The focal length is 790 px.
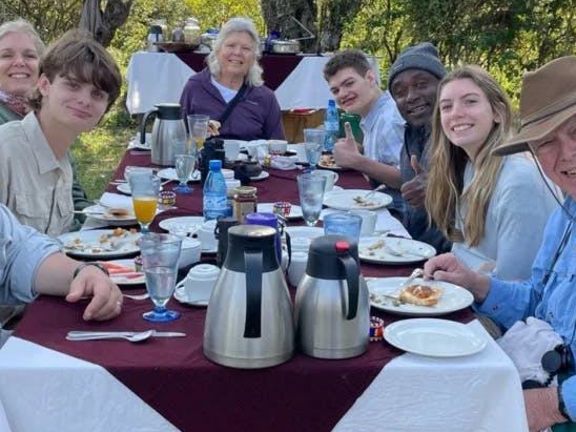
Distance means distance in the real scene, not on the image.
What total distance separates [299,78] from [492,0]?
8.01 feet

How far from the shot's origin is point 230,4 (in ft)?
43.4

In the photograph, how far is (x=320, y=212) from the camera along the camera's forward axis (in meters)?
3.04

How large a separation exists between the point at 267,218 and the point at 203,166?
2.04 metres

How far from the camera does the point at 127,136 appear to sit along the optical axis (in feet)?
30.9

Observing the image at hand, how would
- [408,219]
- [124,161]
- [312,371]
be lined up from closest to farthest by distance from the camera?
[312,371], [408,219], [124,161]

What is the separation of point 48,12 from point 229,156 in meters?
9.30

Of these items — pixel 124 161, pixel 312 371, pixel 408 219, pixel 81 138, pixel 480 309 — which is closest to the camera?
pixel 312 371

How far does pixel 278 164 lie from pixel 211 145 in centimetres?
36

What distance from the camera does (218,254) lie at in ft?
7.87

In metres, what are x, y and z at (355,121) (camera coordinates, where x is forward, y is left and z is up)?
(5.34, -0.46, 0.64)

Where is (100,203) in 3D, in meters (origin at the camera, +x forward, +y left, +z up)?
(3.22, 0.76, 0.05)

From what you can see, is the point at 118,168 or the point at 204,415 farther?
the point at 118,168

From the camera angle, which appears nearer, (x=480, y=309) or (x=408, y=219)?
(x=480, y=309)

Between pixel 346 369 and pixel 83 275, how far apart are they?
77 centimetres

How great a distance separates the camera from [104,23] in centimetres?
1005

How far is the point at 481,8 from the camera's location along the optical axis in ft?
28.4

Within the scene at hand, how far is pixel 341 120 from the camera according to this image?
544 cm

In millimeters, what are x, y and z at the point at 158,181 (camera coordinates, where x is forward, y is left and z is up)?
(2982, 486, 129)

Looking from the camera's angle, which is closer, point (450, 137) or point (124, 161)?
point (450, 137)

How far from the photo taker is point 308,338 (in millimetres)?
1745

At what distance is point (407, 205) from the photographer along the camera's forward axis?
372cm

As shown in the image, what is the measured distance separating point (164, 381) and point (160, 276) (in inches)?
11.5
